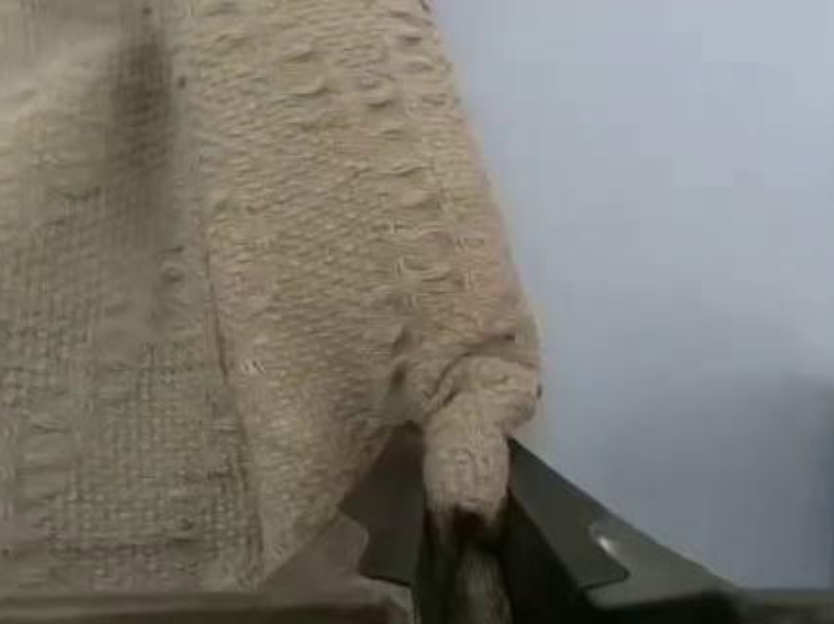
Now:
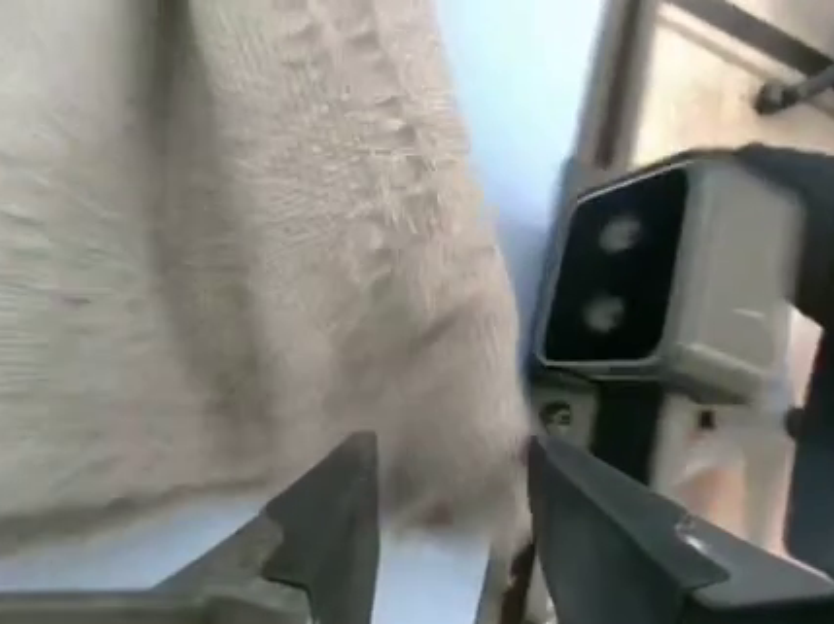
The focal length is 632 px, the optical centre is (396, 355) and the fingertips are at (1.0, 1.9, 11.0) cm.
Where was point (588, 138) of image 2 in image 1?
out of view
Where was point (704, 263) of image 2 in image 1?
out of view
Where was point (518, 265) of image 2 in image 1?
[816, 432]
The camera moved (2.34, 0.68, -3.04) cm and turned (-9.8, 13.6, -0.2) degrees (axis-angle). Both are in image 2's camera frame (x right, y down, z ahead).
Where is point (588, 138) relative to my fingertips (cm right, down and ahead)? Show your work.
Match in image 1: out of view, so can't triangulate
Depth by eye ≈ 17.4 cm
Right of the camera = (x - centre x) * depth / focal length = (588 - 396) * 17.4 / 632 = 5.3 cm
Down from the camera = (y - centre y) * depth / focal length = (138 - 355) * 17.4 / 632 = -6.0 cm
From the fingertips = (right, down, depth) - fingertips = (5.3, -6.0, 17.4) - (1.0, 1.9, 11.0) = (4.3, -7.9, 6.4) cm
Between the fingers? no
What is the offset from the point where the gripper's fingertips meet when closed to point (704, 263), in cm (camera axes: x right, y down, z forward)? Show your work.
Match in image 1: out of view, so can't triangulate
Depth by eye ≈ 11.6 cm
Right of the camera = (x - centre x) * depth / focal length = (704 - 396) * 11.6 / 632 = 5.7 cm
Down from the camera = (y - centre y) * depth / focal length = (263 - 355) * 11.6 / 632 = -1.7 cm
From the fingertips = (right, down, depth) - fingertips = (5.7, -1.7, 11.6) - (1.0, 1.9, 11.0) = (4.7, -3.6, 0.6) cm
Between the fingers? no
